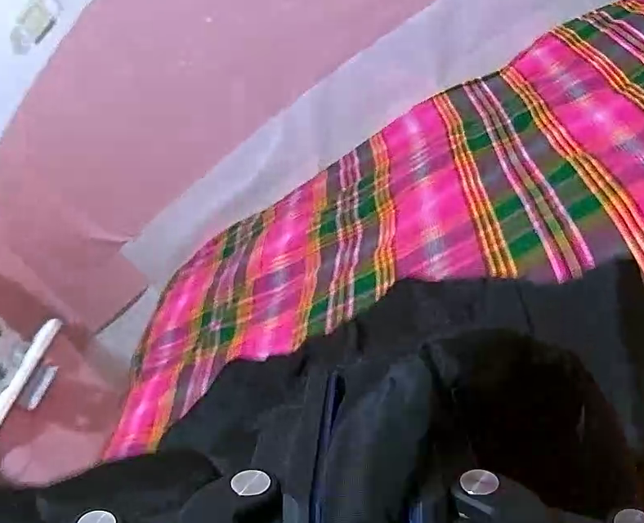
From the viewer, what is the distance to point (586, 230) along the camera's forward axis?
0.436 meters

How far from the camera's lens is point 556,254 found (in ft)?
1.473

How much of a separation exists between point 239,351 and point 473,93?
583 millimetres

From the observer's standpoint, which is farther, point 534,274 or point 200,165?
point 200,165

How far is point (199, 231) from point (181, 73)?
381mm

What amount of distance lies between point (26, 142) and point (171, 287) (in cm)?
53.8

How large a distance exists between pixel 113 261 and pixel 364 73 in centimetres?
81.6

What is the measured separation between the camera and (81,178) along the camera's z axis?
3.711ft

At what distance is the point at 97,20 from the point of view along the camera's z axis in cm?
89.2

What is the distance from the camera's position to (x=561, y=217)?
478mm

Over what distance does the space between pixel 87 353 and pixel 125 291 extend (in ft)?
0.863

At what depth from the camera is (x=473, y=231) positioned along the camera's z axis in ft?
1.865

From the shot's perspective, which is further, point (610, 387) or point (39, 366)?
point (39, 366)

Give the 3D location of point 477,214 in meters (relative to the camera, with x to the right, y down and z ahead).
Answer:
(0.187, -0.057, 0.586)

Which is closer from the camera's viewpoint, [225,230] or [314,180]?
[314,180]

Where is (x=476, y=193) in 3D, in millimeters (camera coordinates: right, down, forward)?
(197, -88, 621)

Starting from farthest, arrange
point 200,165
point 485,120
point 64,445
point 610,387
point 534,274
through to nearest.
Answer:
point 200,165, point 64,445, point 485,120, point 534,274, point 610,387

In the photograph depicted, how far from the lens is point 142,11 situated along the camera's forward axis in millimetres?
873

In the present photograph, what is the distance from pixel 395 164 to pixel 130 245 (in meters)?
0.750

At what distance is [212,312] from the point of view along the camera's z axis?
874 millimetres

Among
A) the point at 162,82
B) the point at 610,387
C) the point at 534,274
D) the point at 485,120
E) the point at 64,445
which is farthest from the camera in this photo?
the point at 162,82

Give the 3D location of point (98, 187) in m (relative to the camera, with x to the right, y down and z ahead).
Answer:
(-0.547, -0.178, 1.138)

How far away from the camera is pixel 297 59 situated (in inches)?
35.29
